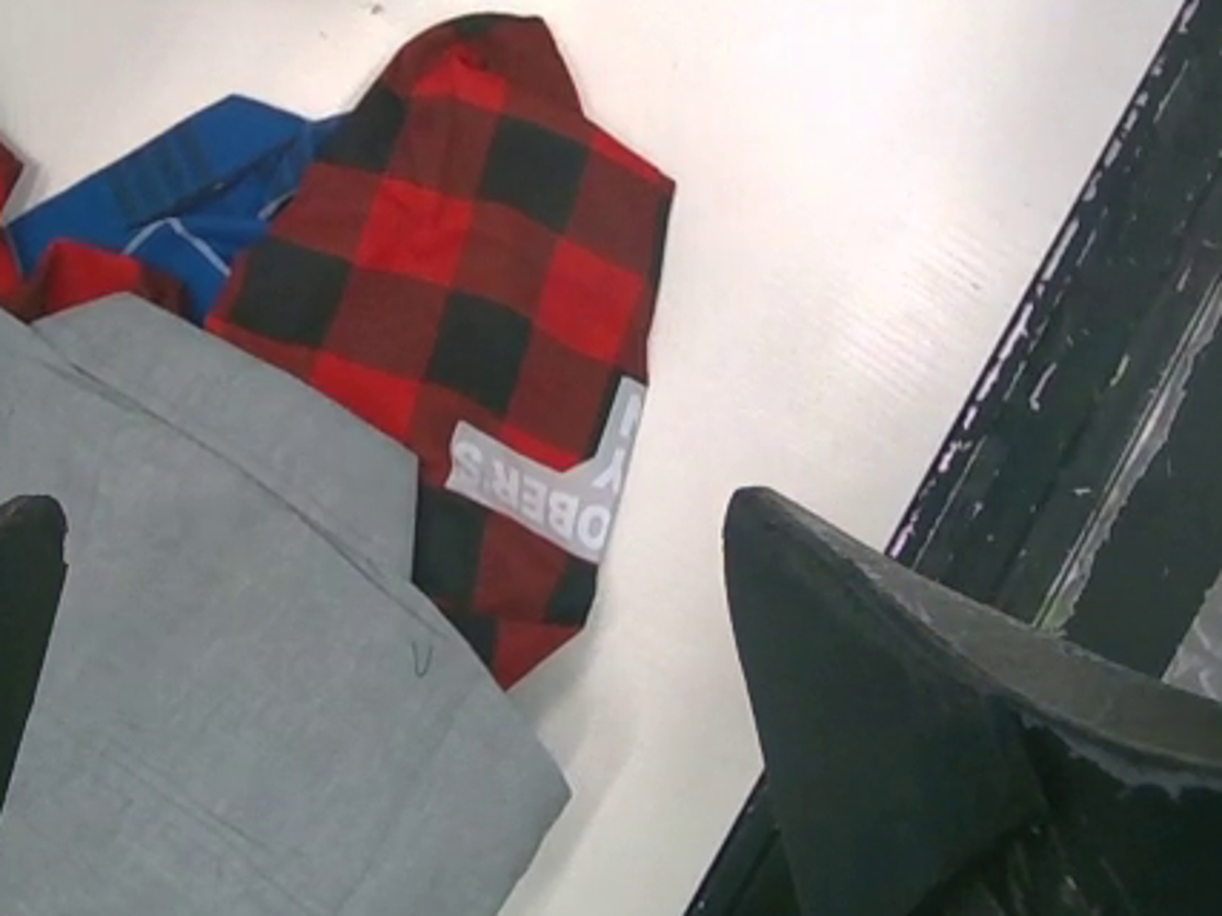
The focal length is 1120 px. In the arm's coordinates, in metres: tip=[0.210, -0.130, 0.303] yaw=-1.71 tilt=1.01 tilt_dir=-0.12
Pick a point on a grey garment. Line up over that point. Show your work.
Grey garment: at (281, 797)
Spot straight below the gripper: (434, 523)
Gap right in the image ≈ -0.047 m
Gap up in the image ≈ -0.083 m
Image right, in the arm's axes = (cos(yaw), sin(yaw)) = (cos(-1.71), sin(-1.71)) = (-0.139, -0.990)
Image up, in the arm's axes = (-sin(yaw), cos(yaw)) = (0.990, -0.139)
Move = gap right * image right + gap up * image up = -0.047 * (-0.139, -0.990) + (-0.083) * (0.990, -0.139) = (-0.076, 0.058) m
Target = tip + move = (0.210, -0.130) + (-0.076, 0.058) = (0.134, -0.072) m
Distance to move = sqrt((-0.076)^2 + 0.058^2) = 0.096 m
Lined up to begin with (within 0.02 m)? 0.096 >= 0.02, so no
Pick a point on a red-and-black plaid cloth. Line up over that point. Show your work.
Red-and-black plaid cloth: at (459, 261)
Spot straight below the gripper: (434, 523)
Gap right in the image ≈ 0.008 m
Gap up in the image ≈ 0.094 m
Image right, in the arm's axes = (cos(yaw), sin(yaw)) = (cos(-1.71), sin(-1.71)) = (-0.139, -0.990)
Image up, in the arm's axes = (-sin(yaw), cos(yaw)) = (0.990, -0.139)
Move = gap right * image right + gap up * image up = 0.008 * (-0.139, -0.990) + 0.094 * (0.990, -0.139) = (0.092, -0.021) m
Target = tip + move = (0.210, -0.130) + (0.092, -0.021) = (0.302, -0.151) m
Distance to move = sqrt(0.092^2 + (-0.021)^2) = 0.094 m
Lined up to begin with (within 0.02 m)? 0.094 >= 0.02, so no
